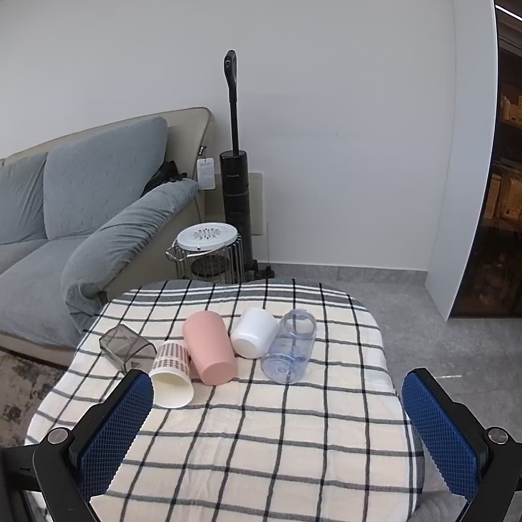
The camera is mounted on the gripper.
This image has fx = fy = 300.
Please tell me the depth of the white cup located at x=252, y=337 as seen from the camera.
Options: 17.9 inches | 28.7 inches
17.9 inches
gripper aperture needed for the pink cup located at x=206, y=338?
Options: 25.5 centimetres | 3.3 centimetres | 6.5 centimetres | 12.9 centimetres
6.5 centimetres
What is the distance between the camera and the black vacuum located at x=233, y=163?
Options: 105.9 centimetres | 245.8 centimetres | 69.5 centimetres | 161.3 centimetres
105.9 centimetres
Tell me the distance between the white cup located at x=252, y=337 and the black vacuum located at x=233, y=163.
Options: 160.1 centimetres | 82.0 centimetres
82.0 centimetres
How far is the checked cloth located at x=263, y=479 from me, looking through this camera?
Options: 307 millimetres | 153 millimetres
307 millimetres
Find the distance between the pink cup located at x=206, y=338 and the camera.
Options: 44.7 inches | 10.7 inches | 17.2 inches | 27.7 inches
17.2 inches
